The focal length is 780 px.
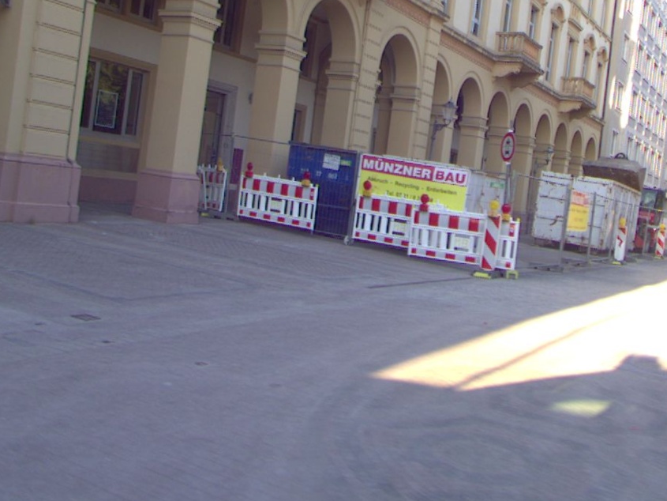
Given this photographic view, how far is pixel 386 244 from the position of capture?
1777 cm

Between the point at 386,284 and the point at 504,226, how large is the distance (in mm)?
4809

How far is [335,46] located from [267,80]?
139 inches

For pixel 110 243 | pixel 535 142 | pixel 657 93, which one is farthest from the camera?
pixel 657 93

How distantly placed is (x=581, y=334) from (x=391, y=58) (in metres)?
18.2

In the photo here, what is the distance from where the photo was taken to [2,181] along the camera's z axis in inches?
502

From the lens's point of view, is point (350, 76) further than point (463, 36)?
No

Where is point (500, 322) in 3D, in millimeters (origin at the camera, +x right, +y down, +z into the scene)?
(1896, 774, 8805)

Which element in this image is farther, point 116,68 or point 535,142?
point 535,142

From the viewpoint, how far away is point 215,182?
19532mm

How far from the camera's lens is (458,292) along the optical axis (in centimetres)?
1111

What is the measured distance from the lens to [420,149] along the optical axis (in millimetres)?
25056

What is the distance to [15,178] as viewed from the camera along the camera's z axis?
1288 centimetres

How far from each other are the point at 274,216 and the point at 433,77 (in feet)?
32.0

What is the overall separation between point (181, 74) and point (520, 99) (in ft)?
72.3

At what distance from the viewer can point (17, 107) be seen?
42.1ft

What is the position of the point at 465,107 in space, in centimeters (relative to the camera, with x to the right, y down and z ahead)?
(541, -560, 3120)

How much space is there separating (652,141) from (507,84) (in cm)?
3055

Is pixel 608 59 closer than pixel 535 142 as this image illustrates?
No

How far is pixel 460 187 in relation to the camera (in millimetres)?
15675

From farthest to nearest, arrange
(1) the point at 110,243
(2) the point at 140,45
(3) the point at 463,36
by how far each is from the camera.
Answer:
(3) the point at 463,36 → (2) the point at 140,45 → (1) the point at 110,243

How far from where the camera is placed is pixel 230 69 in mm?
22996

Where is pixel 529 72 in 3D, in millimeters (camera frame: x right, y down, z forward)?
(8460, -7374, 32775)
